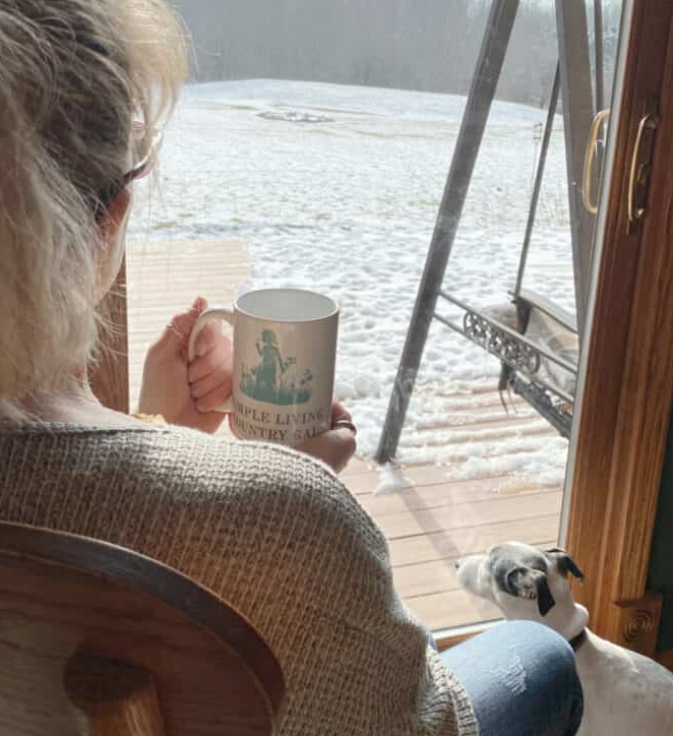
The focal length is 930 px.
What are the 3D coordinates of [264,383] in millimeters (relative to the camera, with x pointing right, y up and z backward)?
(-59, -13, -774)

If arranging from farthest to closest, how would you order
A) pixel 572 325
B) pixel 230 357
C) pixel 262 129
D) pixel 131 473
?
pixel 572 325
pixel 262 129
pixel 230 357
pixel 131 473

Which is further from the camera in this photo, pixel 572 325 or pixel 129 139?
pixel 572 325

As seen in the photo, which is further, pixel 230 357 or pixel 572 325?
pixel 572 325

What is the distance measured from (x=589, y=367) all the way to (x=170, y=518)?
1177 mm

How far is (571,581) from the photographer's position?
174cm

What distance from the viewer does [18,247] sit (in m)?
0.48

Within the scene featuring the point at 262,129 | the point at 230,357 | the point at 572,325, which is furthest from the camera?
the point at 572,325

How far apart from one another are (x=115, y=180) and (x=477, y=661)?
608 mm

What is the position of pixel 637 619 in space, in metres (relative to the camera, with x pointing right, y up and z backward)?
(0.55, -0.46, -1.69)

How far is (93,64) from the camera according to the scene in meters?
0.54

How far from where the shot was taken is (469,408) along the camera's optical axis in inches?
68.9

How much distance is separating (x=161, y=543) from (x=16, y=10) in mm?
292

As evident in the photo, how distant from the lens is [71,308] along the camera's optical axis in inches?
21.0

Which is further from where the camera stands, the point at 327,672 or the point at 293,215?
the point at 293,215

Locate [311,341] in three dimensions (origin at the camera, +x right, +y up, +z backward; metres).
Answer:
(-0.02, 0.02, -0.77)

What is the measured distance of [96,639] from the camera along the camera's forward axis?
1.26 ft

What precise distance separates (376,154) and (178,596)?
3.96ft

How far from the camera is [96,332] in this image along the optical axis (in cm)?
58

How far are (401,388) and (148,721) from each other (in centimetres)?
132

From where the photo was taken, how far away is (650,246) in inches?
58.0

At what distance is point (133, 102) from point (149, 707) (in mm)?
373

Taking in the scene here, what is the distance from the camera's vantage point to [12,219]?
47cm
